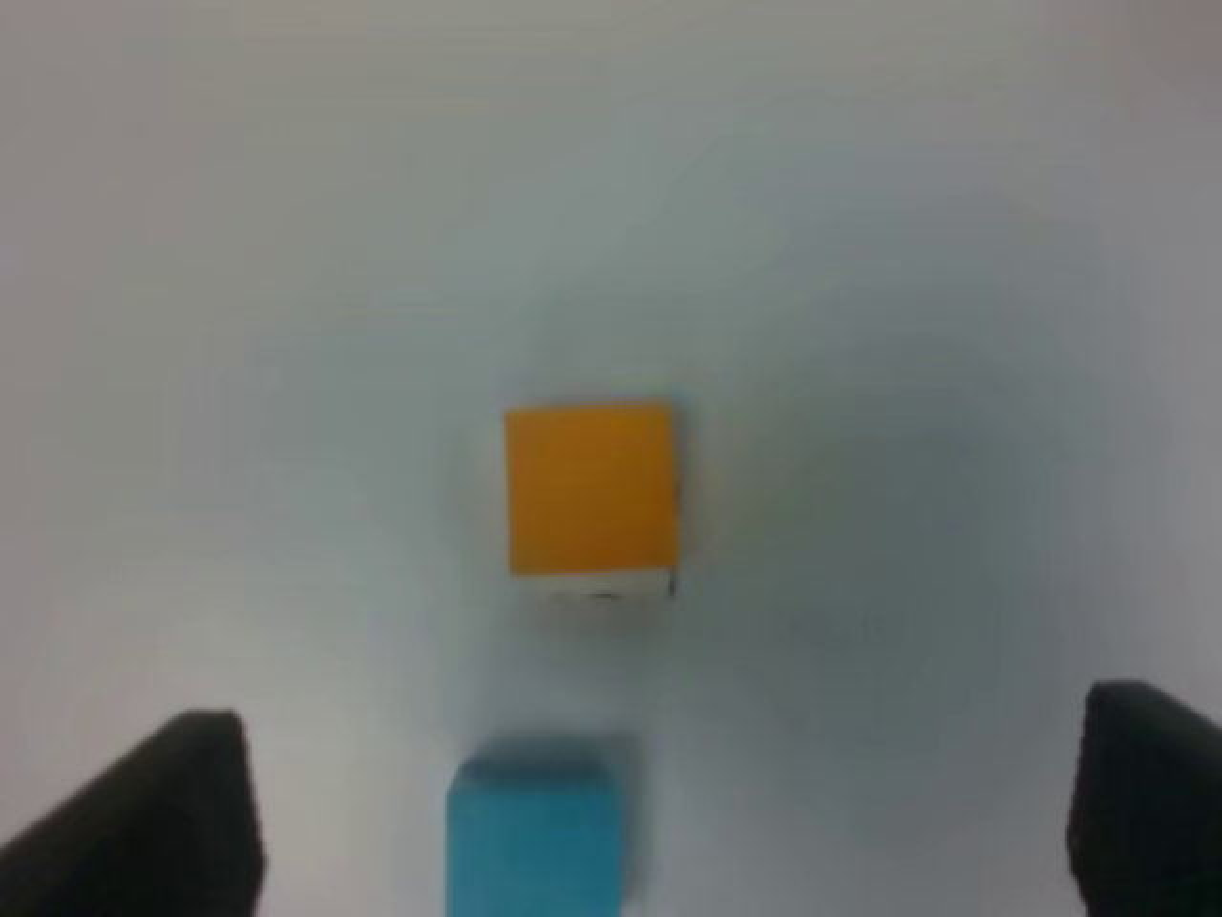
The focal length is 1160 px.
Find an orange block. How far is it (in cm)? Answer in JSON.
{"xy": [589, 490], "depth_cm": 27.6}
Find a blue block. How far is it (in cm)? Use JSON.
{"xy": [535, 841], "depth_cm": 26.8}
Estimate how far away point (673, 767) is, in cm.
30.8
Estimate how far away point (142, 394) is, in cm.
31.1
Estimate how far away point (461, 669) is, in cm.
30.7
